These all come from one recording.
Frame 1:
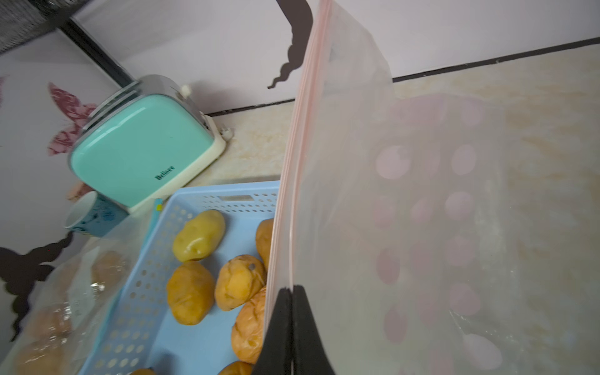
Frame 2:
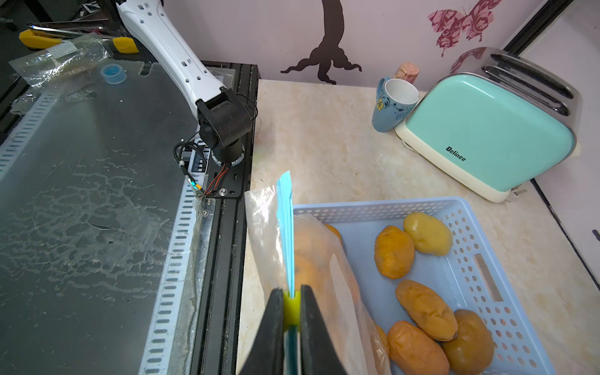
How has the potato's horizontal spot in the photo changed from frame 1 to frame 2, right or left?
right
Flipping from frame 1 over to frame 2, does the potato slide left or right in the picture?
right
